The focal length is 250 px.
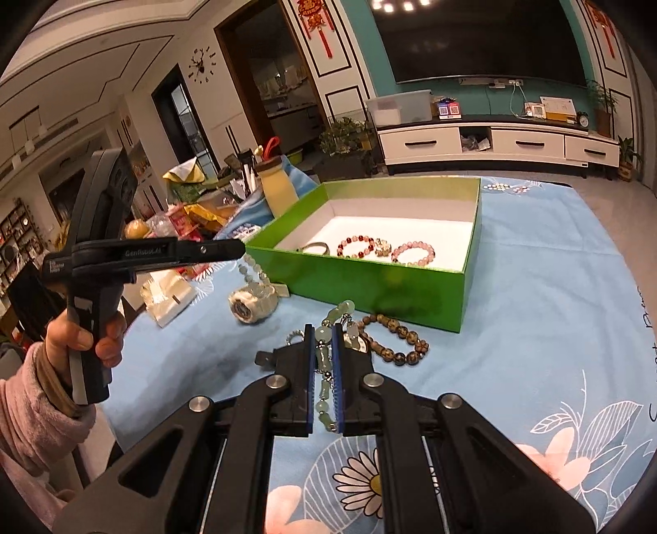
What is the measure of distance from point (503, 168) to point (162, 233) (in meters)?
2.038

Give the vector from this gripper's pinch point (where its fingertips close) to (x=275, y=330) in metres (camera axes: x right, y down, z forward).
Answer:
(-0.059, 0.038, 0.163)

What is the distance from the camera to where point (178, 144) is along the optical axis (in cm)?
320.4

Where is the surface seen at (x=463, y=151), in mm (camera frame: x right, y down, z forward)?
(995, -829, 1479)

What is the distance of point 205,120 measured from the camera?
8.479 feet

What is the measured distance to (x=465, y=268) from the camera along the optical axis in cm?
17.2

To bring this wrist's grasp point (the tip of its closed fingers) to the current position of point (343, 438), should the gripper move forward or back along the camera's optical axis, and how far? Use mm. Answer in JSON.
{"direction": "forward", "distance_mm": 37}

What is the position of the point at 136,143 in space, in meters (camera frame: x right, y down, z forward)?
(-2.943, -1.941, 2.767)

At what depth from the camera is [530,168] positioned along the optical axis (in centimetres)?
127.7

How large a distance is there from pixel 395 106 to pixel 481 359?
1848 mm

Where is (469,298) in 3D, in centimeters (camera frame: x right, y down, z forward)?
(15.2, 3.3, 23.4)

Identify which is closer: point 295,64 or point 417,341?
point 417,341

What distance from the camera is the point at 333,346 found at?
0.106 meters

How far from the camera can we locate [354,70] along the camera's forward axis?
5.332ft

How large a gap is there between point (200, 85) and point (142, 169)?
178.6 centimetres

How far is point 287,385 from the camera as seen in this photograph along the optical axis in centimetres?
8.1

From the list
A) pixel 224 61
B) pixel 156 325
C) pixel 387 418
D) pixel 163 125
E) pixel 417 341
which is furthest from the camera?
pixel 163 125

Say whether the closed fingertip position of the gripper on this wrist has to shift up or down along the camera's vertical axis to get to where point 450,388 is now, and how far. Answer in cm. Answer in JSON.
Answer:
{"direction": "down", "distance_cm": 6.2}

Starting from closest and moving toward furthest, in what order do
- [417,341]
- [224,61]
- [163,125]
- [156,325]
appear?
[417,341] → [156,325] → [224,61] → [163,125]

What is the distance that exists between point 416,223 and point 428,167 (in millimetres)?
1620

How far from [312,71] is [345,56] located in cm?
34.7

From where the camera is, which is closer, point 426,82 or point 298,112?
point 426,82

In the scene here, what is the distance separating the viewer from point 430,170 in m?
1.707

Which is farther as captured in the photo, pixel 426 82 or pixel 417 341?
pixel 426 82

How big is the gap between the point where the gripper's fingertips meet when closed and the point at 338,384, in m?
0.048

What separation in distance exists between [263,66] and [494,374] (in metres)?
4.751

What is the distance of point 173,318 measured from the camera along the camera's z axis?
38.0 centimetres
